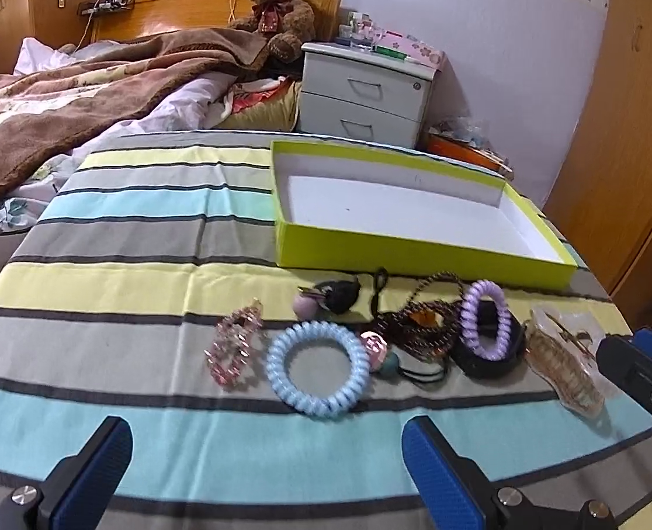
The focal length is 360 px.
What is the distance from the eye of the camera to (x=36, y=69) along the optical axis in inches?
45.28

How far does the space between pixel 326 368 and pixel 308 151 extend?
228 mm

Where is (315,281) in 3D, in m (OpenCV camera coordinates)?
(-0.007, 0.011, 0.233)

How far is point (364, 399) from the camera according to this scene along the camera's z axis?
6.79 inches

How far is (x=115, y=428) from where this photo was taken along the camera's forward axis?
0.285 ft

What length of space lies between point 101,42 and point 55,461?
2131 millimetres

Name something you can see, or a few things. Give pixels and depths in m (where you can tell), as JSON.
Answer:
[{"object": "clear packet", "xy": [563, 362]}, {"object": "light-blue spiral hair tie", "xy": [318, 369]}, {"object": "brown blanket", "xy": [8, 140], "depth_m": 0.447}, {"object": "purple spiral hair tie", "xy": [482, 319]}, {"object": "grey nightstand", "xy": [364, 93], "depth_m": 1.015}, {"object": "pink chain bracelet", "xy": [234, 349]}]

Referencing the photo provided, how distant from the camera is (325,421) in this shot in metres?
0.159

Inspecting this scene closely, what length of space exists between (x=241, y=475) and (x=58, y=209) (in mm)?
271

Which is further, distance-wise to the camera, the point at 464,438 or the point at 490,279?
the point at 490,279

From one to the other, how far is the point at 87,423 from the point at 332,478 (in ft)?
0.383

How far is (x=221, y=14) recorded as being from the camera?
1340mm

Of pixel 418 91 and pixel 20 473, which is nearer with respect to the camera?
pixel 20 473

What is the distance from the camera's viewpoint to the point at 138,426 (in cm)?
13.4

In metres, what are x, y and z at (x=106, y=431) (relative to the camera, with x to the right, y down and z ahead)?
(-0.064, 0.048, 0.083)

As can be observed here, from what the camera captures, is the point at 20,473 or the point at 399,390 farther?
the point at 399,390

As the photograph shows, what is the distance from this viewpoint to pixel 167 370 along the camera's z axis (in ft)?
0.526

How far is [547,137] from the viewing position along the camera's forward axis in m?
1.245
